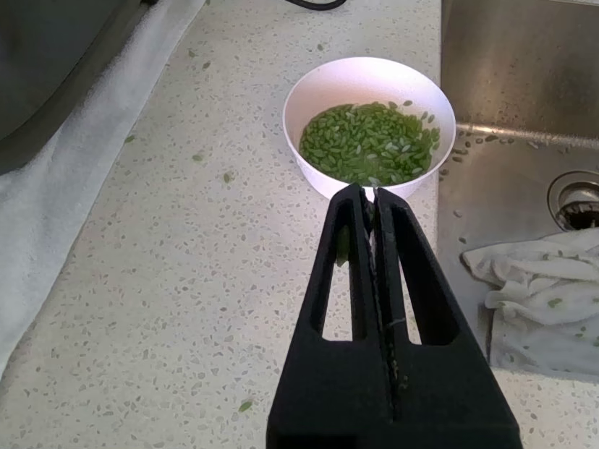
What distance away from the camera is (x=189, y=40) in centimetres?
45.5

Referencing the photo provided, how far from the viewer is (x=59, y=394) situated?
307 millimetres

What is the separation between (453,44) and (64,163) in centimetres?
40.0

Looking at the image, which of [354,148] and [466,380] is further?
[354,148]

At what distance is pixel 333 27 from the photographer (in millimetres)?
455

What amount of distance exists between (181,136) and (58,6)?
5.38 inches

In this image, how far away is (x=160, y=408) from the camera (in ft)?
0.977

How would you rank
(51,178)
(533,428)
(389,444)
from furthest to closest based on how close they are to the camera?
(51,178) → (533,428) → (389,444)

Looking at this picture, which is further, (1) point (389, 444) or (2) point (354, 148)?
(2) point (354, 148)

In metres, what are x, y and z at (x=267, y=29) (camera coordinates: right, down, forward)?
(-0.031, -0.192, 0.457)

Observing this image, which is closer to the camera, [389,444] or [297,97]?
[389,444]

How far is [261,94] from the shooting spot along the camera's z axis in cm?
42.0

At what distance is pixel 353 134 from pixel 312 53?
0.122 meters

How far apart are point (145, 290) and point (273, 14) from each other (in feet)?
0.984

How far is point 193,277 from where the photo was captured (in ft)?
1.115

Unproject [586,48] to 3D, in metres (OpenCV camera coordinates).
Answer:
(0.309, -0.190, 0.480)

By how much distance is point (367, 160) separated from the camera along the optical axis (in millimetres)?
352

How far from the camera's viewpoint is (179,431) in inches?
11.42

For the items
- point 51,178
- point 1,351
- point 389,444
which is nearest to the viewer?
point 389,444

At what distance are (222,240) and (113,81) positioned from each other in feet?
0.620

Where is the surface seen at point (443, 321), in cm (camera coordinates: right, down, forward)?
(2.7, 1.8, 8.5)

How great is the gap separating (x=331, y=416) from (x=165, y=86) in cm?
41.4

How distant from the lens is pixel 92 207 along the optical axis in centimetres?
37.2
